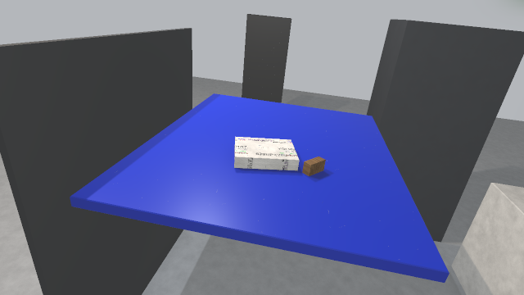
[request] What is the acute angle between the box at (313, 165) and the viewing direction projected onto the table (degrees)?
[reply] 47
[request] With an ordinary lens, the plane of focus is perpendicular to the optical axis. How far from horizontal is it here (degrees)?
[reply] 65
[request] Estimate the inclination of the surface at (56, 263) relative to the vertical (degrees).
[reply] 0
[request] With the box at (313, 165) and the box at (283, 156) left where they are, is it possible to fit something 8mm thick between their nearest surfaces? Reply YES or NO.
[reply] YES
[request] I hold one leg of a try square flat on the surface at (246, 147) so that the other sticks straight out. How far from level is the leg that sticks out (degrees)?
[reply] 90
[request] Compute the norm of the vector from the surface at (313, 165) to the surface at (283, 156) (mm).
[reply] 91
